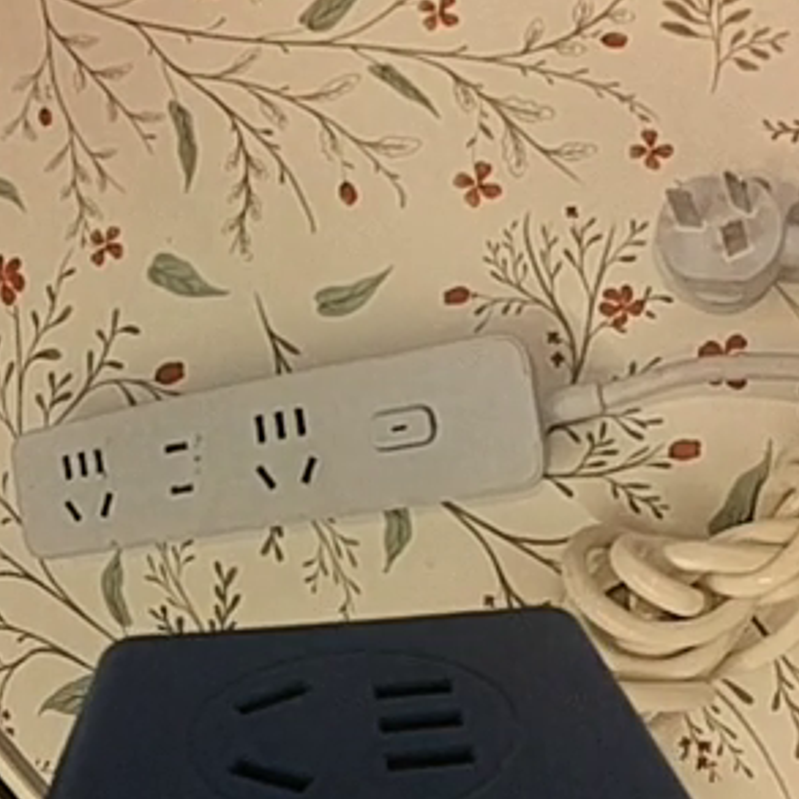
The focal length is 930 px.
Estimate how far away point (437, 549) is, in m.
0.287
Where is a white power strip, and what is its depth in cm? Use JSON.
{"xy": [437, 424], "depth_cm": 25.6}
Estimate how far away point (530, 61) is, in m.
0.266
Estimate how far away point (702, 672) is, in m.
0.233
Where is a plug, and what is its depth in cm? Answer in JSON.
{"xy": [724, 222], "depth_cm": 23.5}
